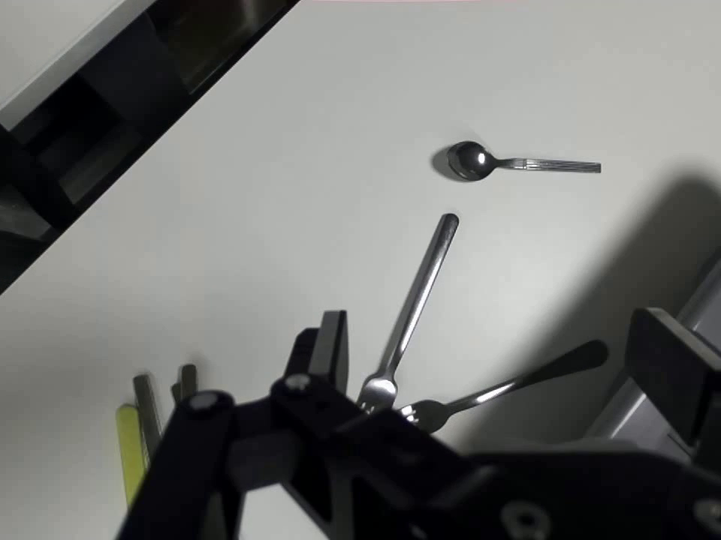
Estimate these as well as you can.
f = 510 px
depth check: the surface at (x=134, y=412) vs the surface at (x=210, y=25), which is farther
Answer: the surface at (x=210, y=25)
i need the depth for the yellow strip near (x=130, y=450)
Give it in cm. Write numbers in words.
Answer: thirty-five centimetres
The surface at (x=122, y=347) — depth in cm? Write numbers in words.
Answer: thirty-six centimetres
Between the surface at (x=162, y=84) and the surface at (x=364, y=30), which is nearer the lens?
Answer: the surface at (x=364, y=30)
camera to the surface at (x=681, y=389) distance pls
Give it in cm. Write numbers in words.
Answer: thirteen centimetres
